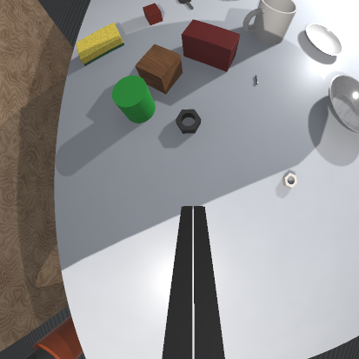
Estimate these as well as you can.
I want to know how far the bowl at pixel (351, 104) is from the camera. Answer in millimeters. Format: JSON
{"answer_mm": 274}
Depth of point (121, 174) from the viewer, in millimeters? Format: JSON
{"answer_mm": 306}
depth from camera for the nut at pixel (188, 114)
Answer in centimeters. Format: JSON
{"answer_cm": 29.6}
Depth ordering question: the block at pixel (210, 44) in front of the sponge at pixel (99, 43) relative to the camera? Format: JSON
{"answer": true}
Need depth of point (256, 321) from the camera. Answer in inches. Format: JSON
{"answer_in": 10.4}
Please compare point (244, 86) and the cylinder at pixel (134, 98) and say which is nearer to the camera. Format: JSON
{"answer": "cylinder at pixel (134, 98)"}
